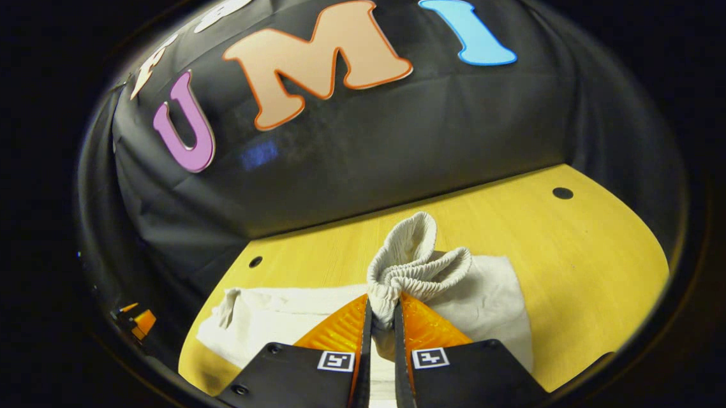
Pixel x=227, y=197 sits 491 millimetres from the camera.
Measured from the camera, pixel x=406, y=162 is 448 millimetres away.
The segment joining pixel x=406, y=162 and pixel x=312, y=194 has a length of 246 millimetres.
The distance from pixel x=347, y=219 to pixel x=227, y=197 is 359 millimetres.
Between pixel x=451, y=333 and pixel x=273, y=201, the more distant from the lens is pixel x=273, y=201.
